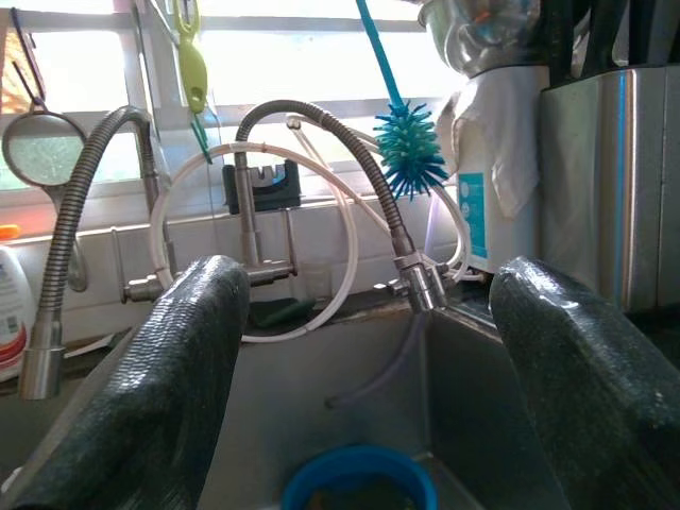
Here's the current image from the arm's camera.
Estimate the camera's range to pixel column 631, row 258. I'd estimate 14.8 inches.
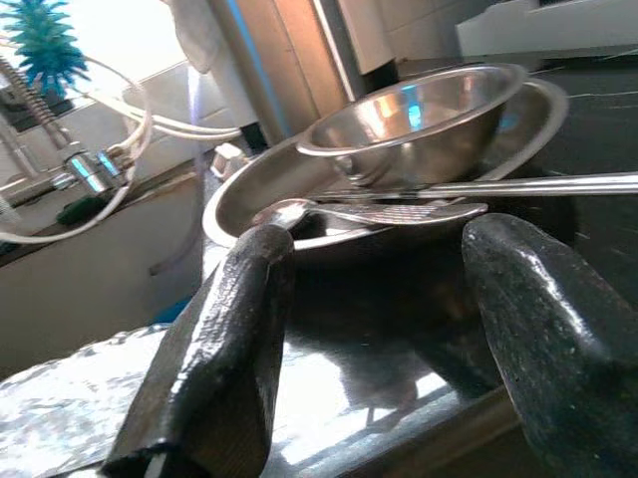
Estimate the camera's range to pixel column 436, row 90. I'd estimate 8.9 inches.
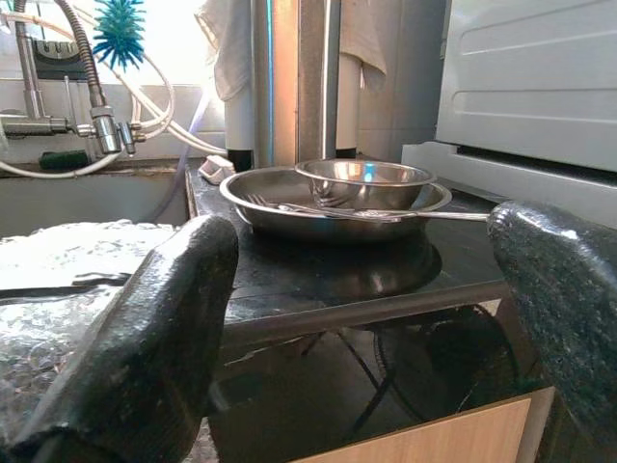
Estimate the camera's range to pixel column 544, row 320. I'd estimate 3.1 inches.
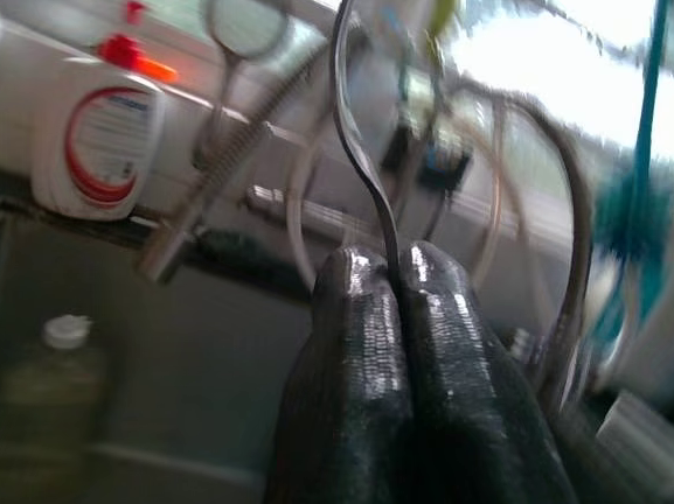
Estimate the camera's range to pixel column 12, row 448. I'd estimate 14.7 inches.
